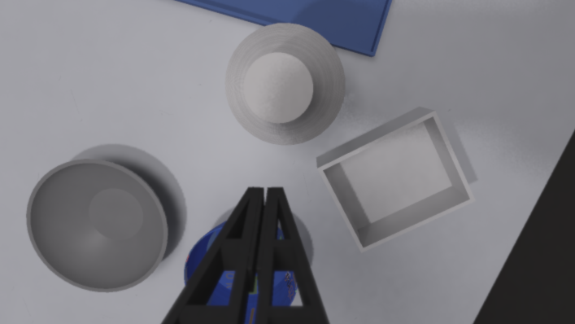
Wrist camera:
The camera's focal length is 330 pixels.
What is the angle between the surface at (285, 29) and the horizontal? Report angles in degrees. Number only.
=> 53
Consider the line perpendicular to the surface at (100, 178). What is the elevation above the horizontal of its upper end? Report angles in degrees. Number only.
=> 55
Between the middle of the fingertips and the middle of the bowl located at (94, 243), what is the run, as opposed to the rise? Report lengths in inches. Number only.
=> 7.0
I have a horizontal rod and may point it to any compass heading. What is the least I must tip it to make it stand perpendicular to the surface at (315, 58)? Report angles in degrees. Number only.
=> 37
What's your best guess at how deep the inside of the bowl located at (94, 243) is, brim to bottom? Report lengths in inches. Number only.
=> 1.1
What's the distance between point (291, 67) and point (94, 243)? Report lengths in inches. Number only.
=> 10.7
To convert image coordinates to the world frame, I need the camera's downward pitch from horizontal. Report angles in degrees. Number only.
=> 75
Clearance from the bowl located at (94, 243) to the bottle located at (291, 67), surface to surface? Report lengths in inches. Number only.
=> 4.2
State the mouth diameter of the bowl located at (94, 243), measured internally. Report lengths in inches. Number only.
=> 4.3
